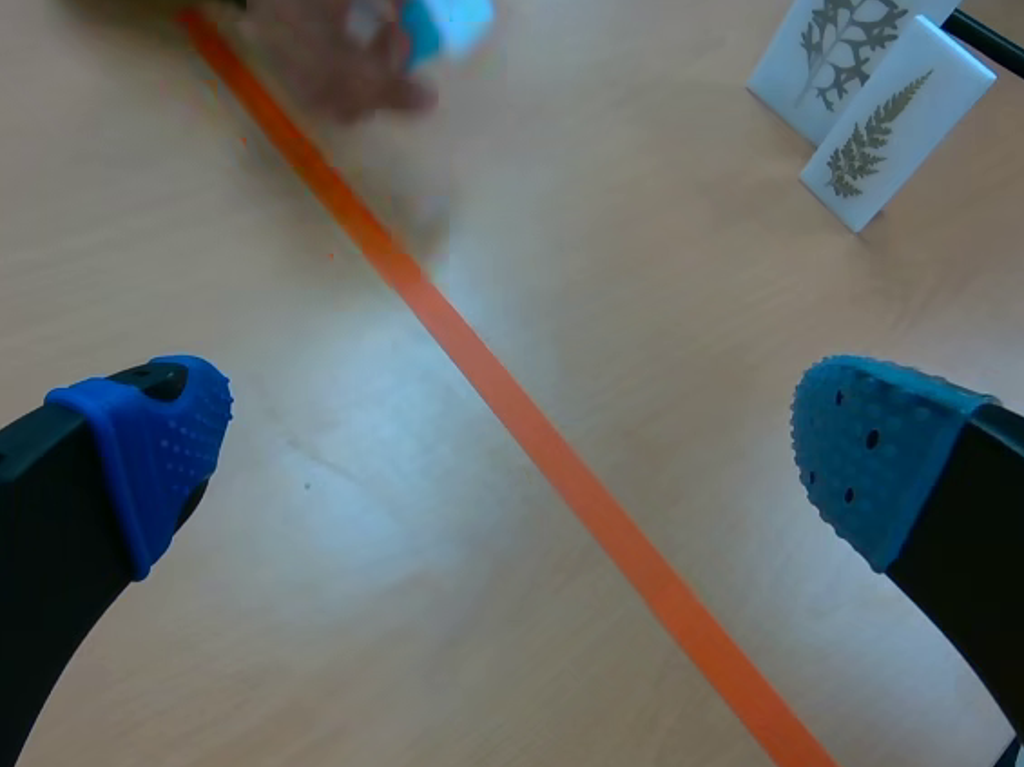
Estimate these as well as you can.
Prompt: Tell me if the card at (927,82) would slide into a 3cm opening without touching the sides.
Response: No.

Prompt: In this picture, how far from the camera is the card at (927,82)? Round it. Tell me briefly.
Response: Estimated at 39cm.

